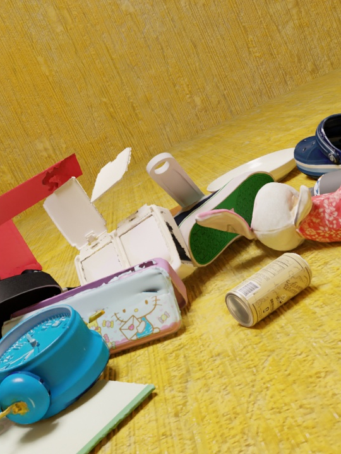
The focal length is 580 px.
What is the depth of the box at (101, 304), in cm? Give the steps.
Opposite edges: (2, 333), (174, 270)
Actual span across the line of sight ≈ 20.7 cm
Span in pixels = √((174 − 2)² + (333 − 270)²) = 183 px
Distance from the camera = focal length × actual span ÷ span in pixels = 580 × 20.7 ÷ 183 = 65.6 cm
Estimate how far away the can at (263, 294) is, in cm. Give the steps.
Opposite edges: (231, 315), (307, 262)
Actual span across the line of sight ≈ 8.7 cm
Span in pixels = √((307 − 231)² + (315 − 262)²) = 93 px
Distance from the camera = focal length × actual span ÷ span in pixels = 580 × 8.7 ÷ 93 = 54.3 cm
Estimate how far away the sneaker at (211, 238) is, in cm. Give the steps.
Opposite edges: (183, 239), (273, 181)
Actual span across the line of sight ≈ 14.5 cm
Span in pixels = √((273 − 183)² + (239 − 181)²) = 107 px
Distance from the camera = focal length × actual span ÷ span in pixels = 580 × 14.5 ÷ 107 = 78.6 cm
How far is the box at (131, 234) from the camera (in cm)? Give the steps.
Opposite edges: (44, 202), (195, 269)
Actual span across the line of sight ≈ 20.4 cm
Span in pixels = √((195 − 44)² + (269 − 202)²) = 165 px
Distance from the camera = focal length × actual span ÷ span in pixels = 580 × 20.4 ÷ 165 = 71.7 cm
